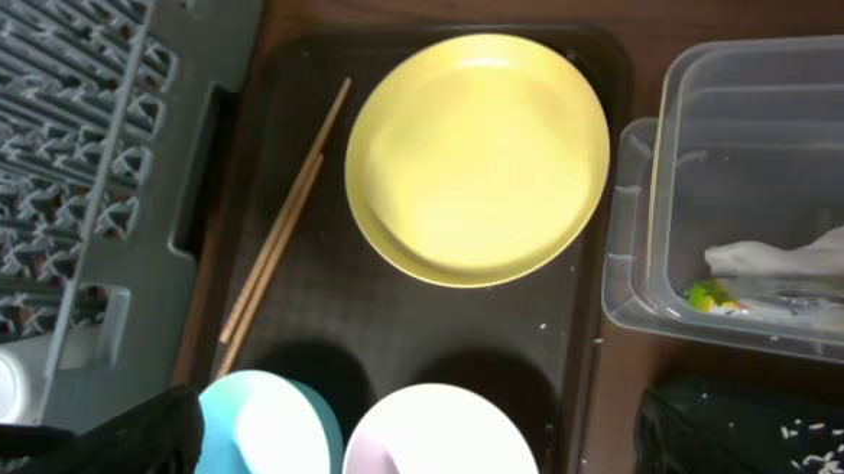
To get my fingers lined up with the yellow plate at x=476, y=156, which way and how far do I move sideways in millimeters? A rough figure will do. Number only. Positive means right.
+45
How far to the side of the end effector does the green wrapper at x=713, y=295 lie in millimeters? A rough figure will do. Number only. Count right as positive.
+160
Under 140 millimetres from my fingertips to the napkin at x=807, y=260?
no
